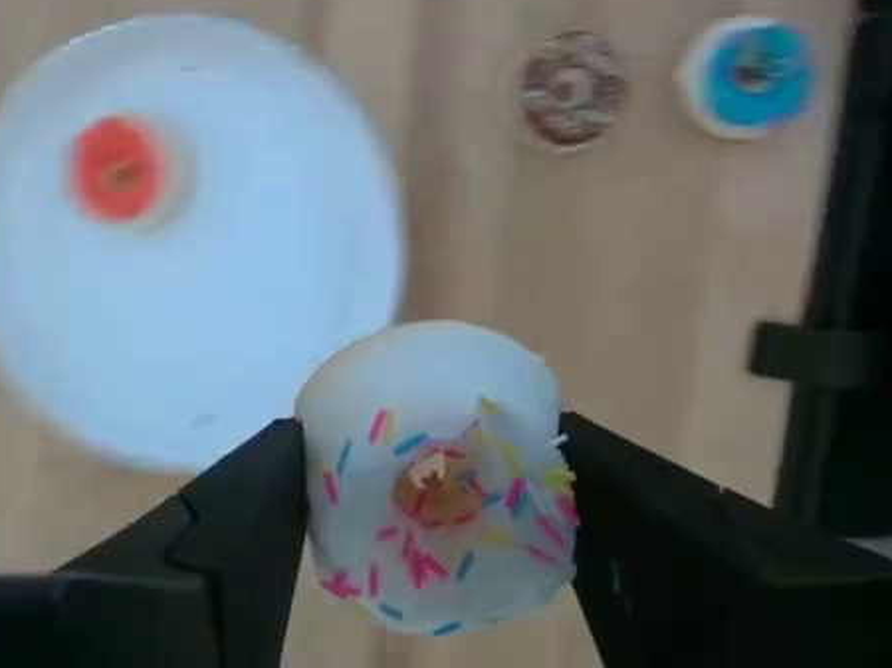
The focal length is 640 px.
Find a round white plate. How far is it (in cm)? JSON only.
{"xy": [159, 330], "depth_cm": 30.0}
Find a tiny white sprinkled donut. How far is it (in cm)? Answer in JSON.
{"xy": [445, 520], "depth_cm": 9.0}
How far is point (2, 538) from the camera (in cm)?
33.0
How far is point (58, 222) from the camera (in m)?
0.29
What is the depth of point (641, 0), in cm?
27.7
